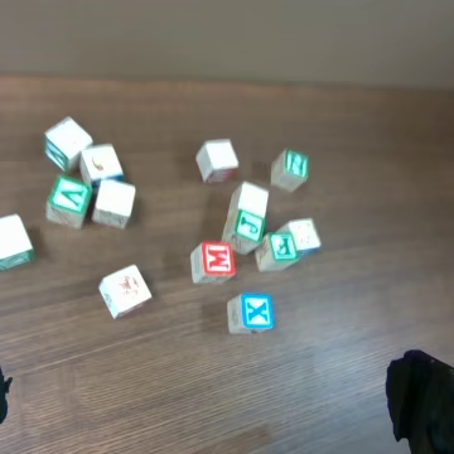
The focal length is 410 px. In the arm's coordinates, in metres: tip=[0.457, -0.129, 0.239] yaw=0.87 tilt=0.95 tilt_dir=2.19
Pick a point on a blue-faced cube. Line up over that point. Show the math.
Blue-faced cube: at (250, 310)
Where the gripper would land: (89, 407)
Offset right in the picture ≈ 0.125 m
Offset up in the picture ≈ 0.080 m
Picture right, in the arm's axes = (cos(yaw), sin(yaw)) = (cos(0.87), sin(0.87)) = (0.645, 0.764)
Picture up, in the arm's axes = (-sin(yaw), cos(yaw)) = (-0.764, 0.645)
Move = offset right × picture right + offset up × picture up = 0.125 × (0.645, 0.764) + 0.080 × (-0.764, 0.645) = (0.020, 0.147) m
New position = tip + move = (0.457, -0.129) + (0.020, 0.147) = (0.477, 0.018) m
Distance to move = √(0.020² + 0.147²) = 0.148 m
Already lined up (within 0.02 m)? 0.148 ≥ 0.02, so no
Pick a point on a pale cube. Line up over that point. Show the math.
Pale cube: at (124, 289)
Where the gripper would land: (89, 407)
Offset right in the picture ≈ 0.013 m
Offset up in the picture ≈ 0.087 m
Picture right, in the arm's axes = (cos(yaw), sin(yaw)) = (cos(0.87), sin(0.87)) = (0.645, 0.764)
Picture up, in the arm's axes = (-sin(yaw), cos(yaw)) = (-0.764, 0.645)
Move = offset right × picture right + offset up × picture up = 0.013 × (0.645, 0.764) + 0.087 × (-0.764, 0.645) = (-0.058, 0.066) m
New position = tip + move = (0.457, -0.129) + (-0.058, 0.066) = (0.399, -0.063) m
Distance to move = √((-0.058)² + 0.066²) = 0.088 m
Already lined up (within 0.02 m)? 0.088 ≥ 0.02, so no
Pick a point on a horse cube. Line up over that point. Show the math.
Horse cube: at (4, 235)
Where the gripper would land: (89, 407)
Offset right in the picture ≈ -0.083 m
Offset up in the picture ≈ 0.118 m
Picture right, in the arm's axes = (cos(yaw), sin(yaw)) = (cos(0.87), sin(0.87)) = (0.645, 0.764)
Picture up, in the arm's axes = (-sin(yaw), cos(yaw)) = (-0.764, 0.645)
Move = offset right × picture right + offset up × picture up = -0.083 × (0.645, 0.764) + 0.118 × (-0.764, 0.645) = (-0.144, 0.013) m
New position = tip + move = (0.457, -0.129) + (-0.144, 0.013) = (0.313, -0.116) m
Distance to move = √((-0.144)² + 0.013²) = 0.145 m
Already lined up (within 0.02 m)? 0.145 ≥ 0.02, so no
